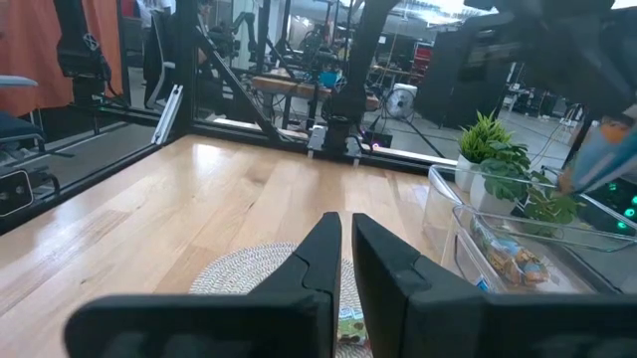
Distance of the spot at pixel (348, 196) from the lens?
58.9 cm.
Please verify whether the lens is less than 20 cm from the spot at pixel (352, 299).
No.
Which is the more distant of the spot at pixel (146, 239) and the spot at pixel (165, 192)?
The spot at pixel (165, 192).
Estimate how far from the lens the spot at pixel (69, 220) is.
38.8 cm.
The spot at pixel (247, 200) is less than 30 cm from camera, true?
No.
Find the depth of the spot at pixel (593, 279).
42.9 cm.
